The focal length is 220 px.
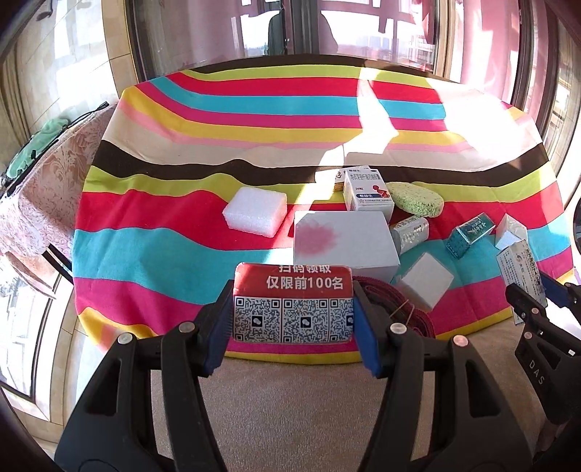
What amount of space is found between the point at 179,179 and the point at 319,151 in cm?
22.4

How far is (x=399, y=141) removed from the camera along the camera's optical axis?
1.230ft

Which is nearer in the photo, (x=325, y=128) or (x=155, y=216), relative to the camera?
(x=155, y=216)

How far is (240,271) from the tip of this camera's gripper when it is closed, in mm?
40

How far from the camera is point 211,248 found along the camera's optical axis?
0.728ft

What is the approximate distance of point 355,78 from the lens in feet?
1.443

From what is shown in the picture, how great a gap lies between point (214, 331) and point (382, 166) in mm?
328

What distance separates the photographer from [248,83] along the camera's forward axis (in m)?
0.433

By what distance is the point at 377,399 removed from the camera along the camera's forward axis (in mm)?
122

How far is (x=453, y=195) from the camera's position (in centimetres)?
27.3

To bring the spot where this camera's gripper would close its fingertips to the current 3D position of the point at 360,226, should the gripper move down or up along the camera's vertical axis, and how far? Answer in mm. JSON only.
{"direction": "up", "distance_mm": 34}

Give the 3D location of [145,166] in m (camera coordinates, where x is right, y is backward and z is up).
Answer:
(-0.224, -0.277, 0.091)

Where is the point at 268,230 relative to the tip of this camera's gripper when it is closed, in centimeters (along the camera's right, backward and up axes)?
(-2.5, -9.6, 3.1)

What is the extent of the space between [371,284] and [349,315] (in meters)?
0.044

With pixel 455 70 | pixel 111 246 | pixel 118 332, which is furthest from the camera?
pixel 455 70

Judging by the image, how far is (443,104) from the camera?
411mm

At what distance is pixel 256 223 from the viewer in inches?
8.90

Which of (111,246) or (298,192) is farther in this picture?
(298,192)

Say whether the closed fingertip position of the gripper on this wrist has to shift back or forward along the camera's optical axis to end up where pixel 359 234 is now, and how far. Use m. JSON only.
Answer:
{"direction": "forward", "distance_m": 0.059}

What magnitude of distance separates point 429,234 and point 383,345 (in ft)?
0.670

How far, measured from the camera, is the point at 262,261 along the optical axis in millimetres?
216

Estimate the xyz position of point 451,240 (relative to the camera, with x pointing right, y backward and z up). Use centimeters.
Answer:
(17.4, -20.2, -1.6)

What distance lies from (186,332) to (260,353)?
0.106 meters

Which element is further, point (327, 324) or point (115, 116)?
point (115, 116)

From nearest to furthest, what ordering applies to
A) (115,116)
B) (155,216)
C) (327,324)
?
1. (327,324)
2. (155,216)
3. (115,116)

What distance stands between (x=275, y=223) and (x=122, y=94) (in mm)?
339

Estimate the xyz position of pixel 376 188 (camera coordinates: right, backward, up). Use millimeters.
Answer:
(87, -223, 39)
